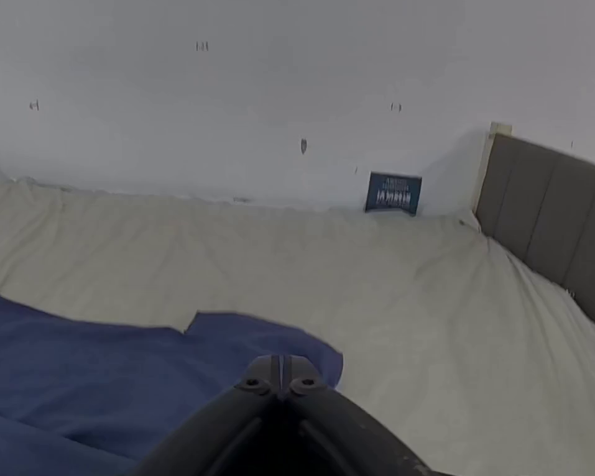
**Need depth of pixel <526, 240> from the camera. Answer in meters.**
0.751 m

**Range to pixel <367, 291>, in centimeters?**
63.5 cm

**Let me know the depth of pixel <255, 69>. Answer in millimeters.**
964 mm

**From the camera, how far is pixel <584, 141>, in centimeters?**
104.1 cm

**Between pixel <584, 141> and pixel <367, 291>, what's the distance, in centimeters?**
115.7 cm

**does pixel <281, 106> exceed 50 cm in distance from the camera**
yes

